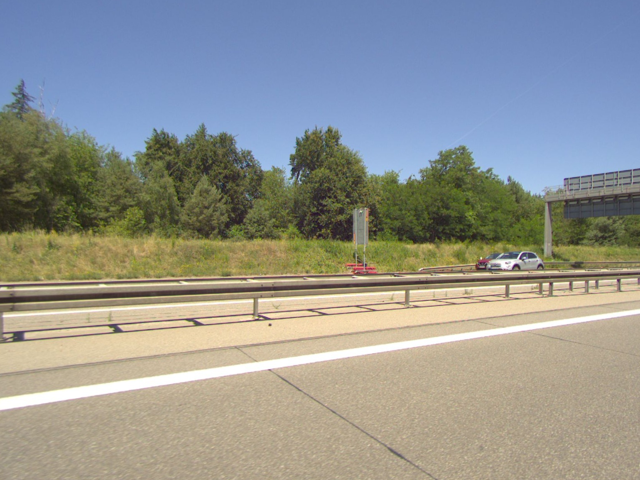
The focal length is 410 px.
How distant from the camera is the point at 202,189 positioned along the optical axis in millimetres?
48759

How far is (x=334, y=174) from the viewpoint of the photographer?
51.8m

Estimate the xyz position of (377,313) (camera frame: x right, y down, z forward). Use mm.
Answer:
(1130, 1404, 8189)

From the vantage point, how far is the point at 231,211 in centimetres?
5510

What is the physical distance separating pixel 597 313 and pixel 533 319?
7.02 feet

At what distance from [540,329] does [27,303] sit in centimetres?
793

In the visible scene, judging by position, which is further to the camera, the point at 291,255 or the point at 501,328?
the point at 291,255

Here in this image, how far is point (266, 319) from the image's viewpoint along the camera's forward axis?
7.28 m

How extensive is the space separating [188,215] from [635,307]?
45.7 metres

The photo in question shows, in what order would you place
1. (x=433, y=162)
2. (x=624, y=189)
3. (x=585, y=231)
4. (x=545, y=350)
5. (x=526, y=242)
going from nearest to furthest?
1. (x=545, y=350)
2. (x=624, y=189)
3. (x=526, y=242)
4. (x=433, y=162)
5. (x=585, y=231)

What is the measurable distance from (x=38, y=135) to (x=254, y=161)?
2974 cm

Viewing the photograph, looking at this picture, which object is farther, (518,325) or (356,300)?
(356,300)

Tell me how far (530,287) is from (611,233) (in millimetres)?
76849

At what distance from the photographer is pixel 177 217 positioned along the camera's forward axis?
162 feet

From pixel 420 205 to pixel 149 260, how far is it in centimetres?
3315

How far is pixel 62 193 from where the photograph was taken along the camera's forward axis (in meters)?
42.0

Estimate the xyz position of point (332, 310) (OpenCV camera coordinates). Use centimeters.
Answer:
(25, 140, 850)

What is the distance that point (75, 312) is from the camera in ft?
25.5

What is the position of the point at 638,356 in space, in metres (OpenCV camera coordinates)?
(4.20, 1.48, 5.56)

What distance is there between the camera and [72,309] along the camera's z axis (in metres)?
8.27

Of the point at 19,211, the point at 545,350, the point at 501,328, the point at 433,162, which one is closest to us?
the point at 545,350

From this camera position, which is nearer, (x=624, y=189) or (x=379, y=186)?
(x=624, y=189)

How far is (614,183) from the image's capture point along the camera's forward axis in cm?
4411
